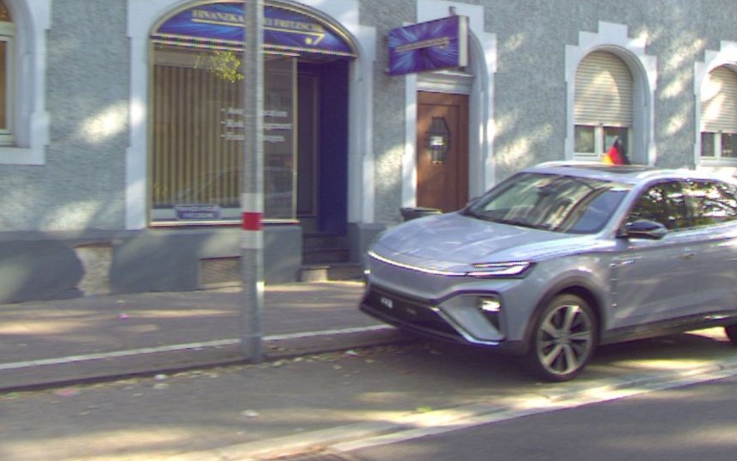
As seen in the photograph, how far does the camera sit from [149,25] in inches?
369

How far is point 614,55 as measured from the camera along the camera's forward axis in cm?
1512

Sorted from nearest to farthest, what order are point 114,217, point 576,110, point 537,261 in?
point 537,261, point 114,217, point 576,110

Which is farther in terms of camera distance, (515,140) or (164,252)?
(515,140)

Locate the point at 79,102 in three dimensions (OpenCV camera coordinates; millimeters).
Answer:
(-3159, -1344, 8859)

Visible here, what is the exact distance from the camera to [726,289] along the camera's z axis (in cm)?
837

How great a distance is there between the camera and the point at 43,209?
8.70 meters

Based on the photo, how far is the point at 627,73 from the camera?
603 inches

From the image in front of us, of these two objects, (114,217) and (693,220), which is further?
(114,217)

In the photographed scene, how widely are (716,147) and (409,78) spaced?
9.96m

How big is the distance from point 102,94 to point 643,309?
5778mm

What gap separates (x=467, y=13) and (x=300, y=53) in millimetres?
2658

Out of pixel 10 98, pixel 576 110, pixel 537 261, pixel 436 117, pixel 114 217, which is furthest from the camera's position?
pixel 576 110

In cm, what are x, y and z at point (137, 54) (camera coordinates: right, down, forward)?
(-263, -192, 928)

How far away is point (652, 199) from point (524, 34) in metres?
5.84

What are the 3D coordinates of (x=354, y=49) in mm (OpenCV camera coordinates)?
(-210, -2329, 11303)

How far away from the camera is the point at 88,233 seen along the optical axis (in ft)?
29.4

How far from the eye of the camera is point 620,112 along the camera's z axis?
50.0 feet

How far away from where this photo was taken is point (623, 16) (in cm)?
1483

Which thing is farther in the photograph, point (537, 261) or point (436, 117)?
point (436, 117)

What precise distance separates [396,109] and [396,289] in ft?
17.3

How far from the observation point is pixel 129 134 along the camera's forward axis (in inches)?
365

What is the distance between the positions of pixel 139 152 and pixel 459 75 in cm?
534
